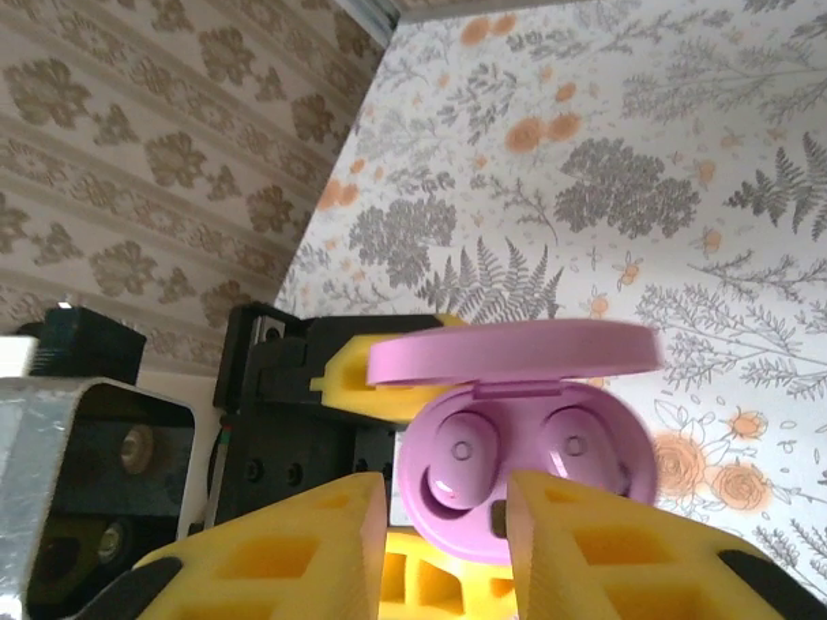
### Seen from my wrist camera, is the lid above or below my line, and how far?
up by 2.4 centimetres

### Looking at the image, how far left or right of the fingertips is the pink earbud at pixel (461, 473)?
right by 0.4 centimetres

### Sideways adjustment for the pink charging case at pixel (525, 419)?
right by 1.9 centimetres

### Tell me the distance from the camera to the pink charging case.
12.2 centimetres

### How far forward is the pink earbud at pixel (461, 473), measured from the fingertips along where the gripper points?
2.0 centimetres

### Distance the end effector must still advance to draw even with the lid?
0.9 centimetres

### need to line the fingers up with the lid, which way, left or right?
right

